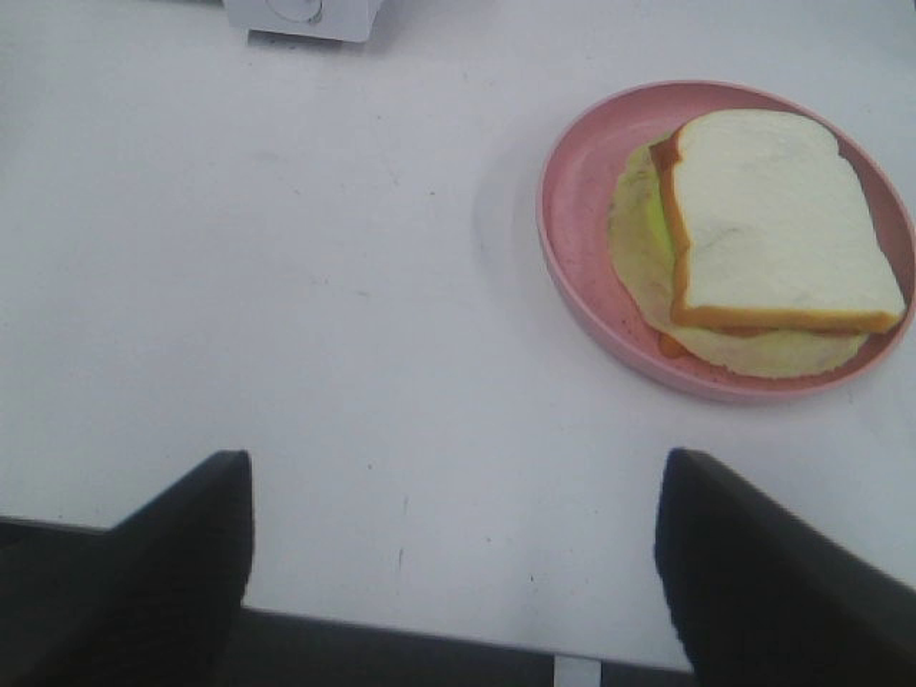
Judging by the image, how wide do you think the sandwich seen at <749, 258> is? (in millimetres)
Looks like 130 millimetres.
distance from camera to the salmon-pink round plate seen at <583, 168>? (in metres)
It's 0.434 metres away.
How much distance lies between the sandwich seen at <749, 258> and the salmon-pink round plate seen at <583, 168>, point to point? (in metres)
About 0.119 metres apart.
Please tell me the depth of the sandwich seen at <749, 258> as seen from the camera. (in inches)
It's roughly 14.1 inches from the lens.
